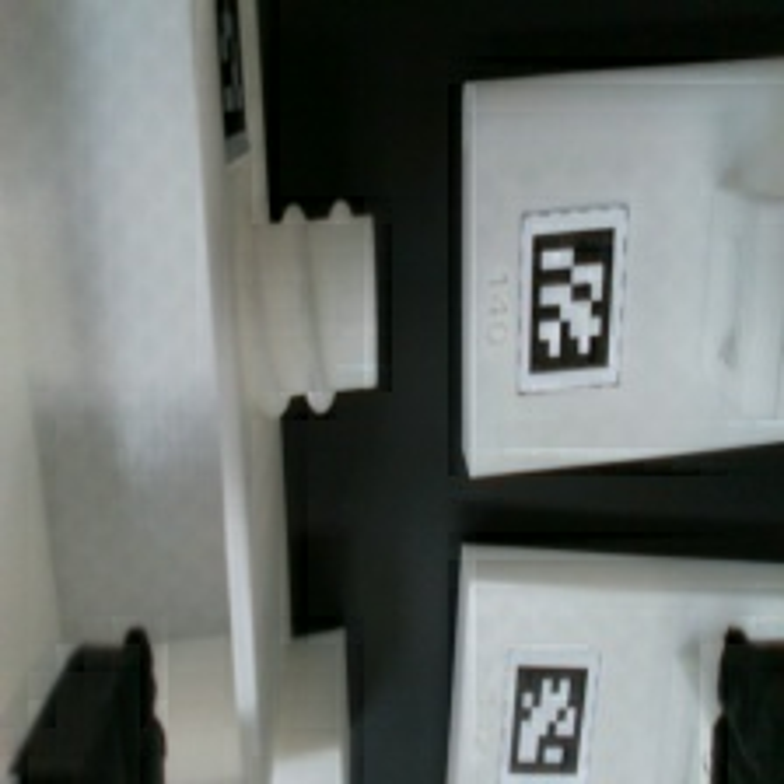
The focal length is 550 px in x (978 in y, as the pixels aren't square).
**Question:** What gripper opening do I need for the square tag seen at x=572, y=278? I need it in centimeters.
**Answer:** 2.4

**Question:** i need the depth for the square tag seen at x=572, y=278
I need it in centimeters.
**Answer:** 13.3

